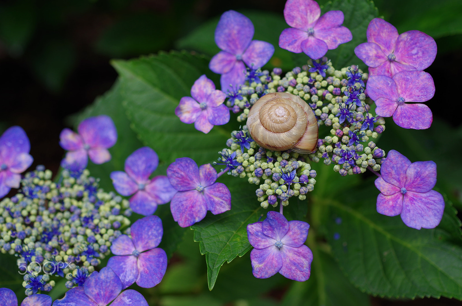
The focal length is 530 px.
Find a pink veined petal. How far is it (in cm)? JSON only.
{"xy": [234, 32], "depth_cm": 23.4}
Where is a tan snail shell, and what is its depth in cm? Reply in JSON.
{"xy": [283, 123], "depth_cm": 19.4}
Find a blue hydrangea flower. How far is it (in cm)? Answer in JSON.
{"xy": [140, 254], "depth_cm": 22.2}
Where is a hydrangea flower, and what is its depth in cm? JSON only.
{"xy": [395, 49], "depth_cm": 21.8}
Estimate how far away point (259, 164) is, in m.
0.206
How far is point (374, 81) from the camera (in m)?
0.206
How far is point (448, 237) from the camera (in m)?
0.228
